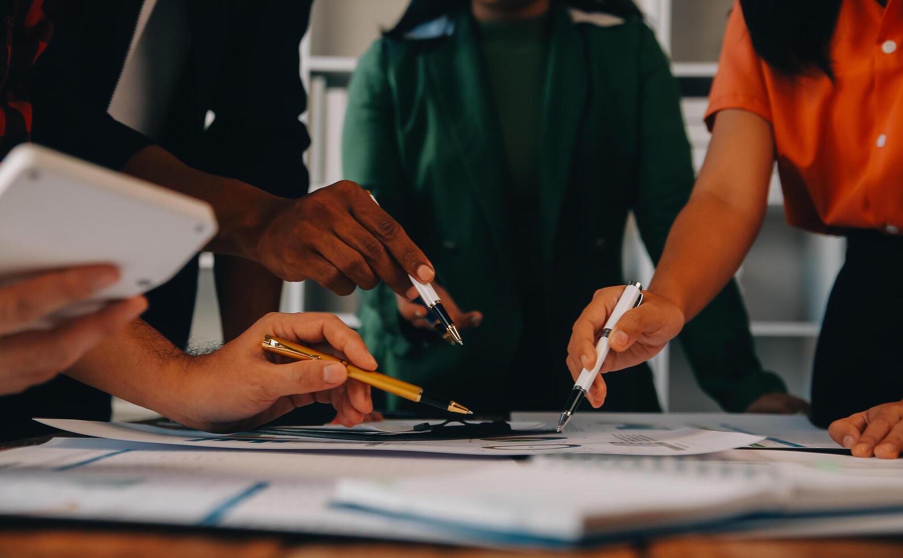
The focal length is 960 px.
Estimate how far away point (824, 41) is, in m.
0.725
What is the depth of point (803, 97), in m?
0.737
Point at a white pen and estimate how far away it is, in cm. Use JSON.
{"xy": [601, 351], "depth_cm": 60.4}
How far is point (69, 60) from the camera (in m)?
0.730
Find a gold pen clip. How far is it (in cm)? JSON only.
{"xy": [286, 349], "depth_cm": 58.3}
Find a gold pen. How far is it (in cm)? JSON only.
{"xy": [365, 374], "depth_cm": 58.2}
